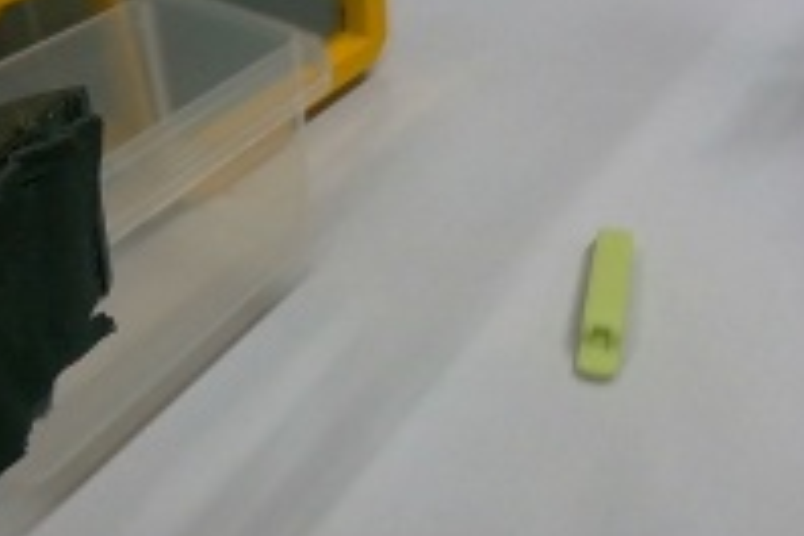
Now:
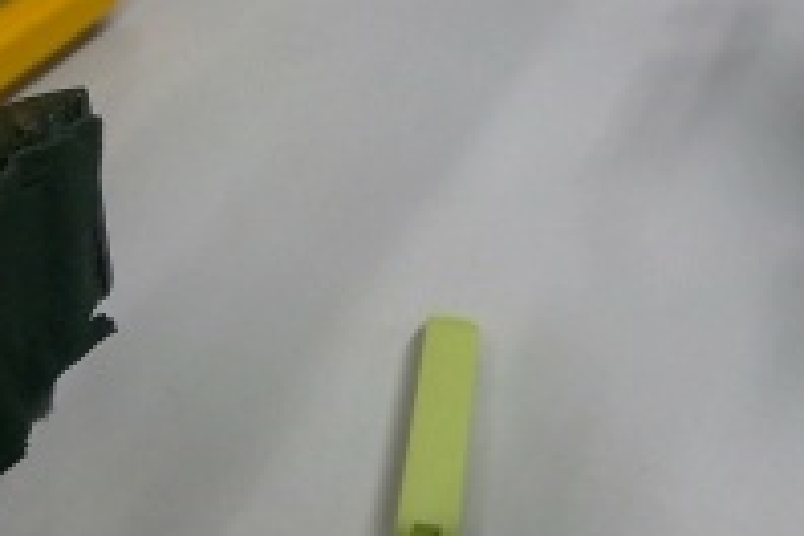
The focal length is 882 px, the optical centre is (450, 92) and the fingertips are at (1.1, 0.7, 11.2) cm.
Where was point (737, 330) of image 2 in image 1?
out of view
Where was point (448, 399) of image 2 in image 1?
[613, 268]
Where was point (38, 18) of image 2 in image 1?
[329, 66]
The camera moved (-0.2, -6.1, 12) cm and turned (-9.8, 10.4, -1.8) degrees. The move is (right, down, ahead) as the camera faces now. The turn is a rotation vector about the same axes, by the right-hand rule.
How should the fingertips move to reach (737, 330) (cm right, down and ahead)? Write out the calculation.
Match in image 1: out of view, so can't triangulate
Estimated depth ≈ 23.3 cm
Right of the camera = (x − centre x) × depth ÷ focal length = (737 − 450) × 23.3 ÷ 882 = 7.6 cm
Down from the camera = (y − centre y) × depth ÷ focal length = (330 − 92) × 23.3 ÷ 882 = 6.3 cm
From the fingertips = (right, down, depth) − fingertips = (7.6, 6.3, 23.3) − (1.1, 0.7, 11.2) = (6.5, 5.6, 12.1) cm
Would the fingertips close on that exact spot? no
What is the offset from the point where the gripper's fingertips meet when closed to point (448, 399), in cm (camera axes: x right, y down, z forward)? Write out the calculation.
Match in image 1: (613, 268)
Lens distortion: small
Without the rotation = (613, 268) rotated by (9.8, -10.4, 1.8) degrees = (446, 115)
Parallax in y = 115 − 399 = -284 px
Pixels from centre = 115 − 92 = 23 px
Depth = (focal length × move down − pixels from centre × move ahead) ÷ parallax = (882 × (-6.1) − 23 × 12) ÷ (-284) = (-5380.2 − 276) ÷ (-284) = -5656.2 ÷ (-284) = 19.9 cm
Right of the camera = (x − centre x) × depth ÷ focal length = (448 − 450) × 19.9 ÷ 882 = 0.0 cm
Down from the camera = (y − centre y) × depth ÷ focal length = (399 − 92) × 19.9 ÷ 882 = 6.9 cm
From the fingertips = (right, down, depth) − fingertips = (0.0, 6.9, 19.9) − (1.1, 0.7, 11.2) = (-1.1, 6.2, 8.7) cm
Would the fingertips close on that exact spot? no
